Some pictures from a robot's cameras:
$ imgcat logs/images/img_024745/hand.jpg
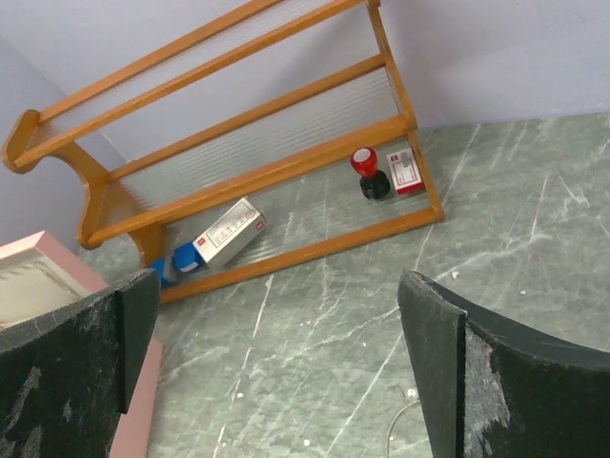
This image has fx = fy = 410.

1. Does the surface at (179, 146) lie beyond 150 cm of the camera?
nope
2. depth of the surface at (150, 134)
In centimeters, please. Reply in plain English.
The surface at (150, 134) sits about 87.8 cm away.
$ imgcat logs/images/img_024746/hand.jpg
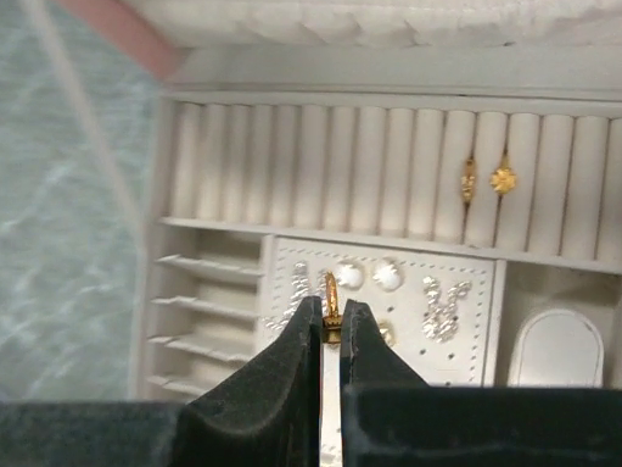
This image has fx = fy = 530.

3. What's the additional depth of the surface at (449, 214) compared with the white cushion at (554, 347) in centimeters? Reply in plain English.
3.3 cm farther.
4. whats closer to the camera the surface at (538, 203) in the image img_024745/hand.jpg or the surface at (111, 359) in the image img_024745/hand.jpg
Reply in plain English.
The surface at (111, 359) in the image img_024745/hand.jpg, I think.
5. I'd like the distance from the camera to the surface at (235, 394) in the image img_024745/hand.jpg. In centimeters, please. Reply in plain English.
The camera is 54.5 cm from the surface at (235, 394) in the image img_024745/hand.jpg.
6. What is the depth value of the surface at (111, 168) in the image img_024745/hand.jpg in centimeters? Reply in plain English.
It's about 96.0 cm away.
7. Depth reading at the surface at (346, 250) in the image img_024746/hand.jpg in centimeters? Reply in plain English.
I'd estimate 24.1 cm.
